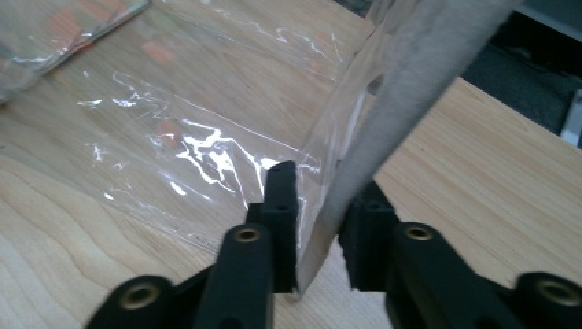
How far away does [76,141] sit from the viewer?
0.676 feet

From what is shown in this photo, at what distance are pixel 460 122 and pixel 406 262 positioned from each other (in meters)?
0.275

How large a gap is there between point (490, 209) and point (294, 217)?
0.228 meters

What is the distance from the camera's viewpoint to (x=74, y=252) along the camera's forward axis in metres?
0.169

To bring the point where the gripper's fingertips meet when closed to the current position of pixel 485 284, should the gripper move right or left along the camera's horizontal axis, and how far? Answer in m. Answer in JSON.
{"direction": "right", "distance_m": 0.027}

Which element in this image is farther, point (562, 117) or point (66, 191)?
point (562, 117)

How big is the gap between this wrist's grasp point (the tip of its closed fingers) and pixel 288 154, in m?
0.121

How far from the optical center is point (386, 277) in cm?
7.8

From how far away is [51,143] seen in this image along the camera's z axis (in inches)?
7.97

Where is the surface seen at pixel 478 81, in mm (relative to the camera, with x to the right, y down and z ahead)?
(932, -412, 1474)

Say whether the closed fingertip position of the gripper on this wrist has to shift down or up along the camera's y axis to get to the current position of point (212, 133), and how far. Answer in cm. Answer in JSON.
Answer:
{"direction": "up", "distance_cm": 3.0}

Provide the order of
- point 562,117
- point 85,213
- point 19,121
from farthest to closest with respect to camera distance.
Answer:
point 562,117, point 19,121, point 85,213

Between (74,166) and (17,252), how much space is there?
0.190ft

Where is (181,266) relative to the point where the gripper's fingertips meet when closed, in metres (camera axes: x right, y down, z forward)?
(-0.073, 0.053, 0.062)

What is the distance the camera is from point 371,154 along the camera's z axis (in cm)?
6.7

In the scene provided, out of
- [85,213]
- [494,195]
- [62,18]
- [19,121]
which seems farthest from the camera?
[62,18]

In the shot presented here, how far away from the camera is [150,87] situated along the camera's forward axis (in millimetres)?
245

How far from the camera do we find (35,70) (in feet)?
0.766

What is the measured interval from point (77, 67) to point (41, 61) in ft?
0.089

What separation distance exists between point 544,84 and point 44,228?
2.084m

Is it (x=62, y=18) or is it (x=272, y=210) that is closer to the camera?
(x=272, y=210)

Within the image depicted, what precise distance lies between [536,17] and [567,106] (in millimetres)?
474

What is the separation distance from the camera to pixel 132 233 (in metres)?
0.180

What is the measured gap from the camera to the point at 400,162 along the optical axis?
0.248 m

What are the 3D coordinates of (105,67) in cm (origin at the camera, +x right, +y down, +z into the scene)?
(-15.5, -8.1, 24.8)

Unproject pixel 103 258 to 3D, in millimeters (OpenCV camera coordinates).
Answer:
(-107, 54, 170)

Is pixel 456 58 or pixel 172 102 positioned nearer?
pixel 456 58
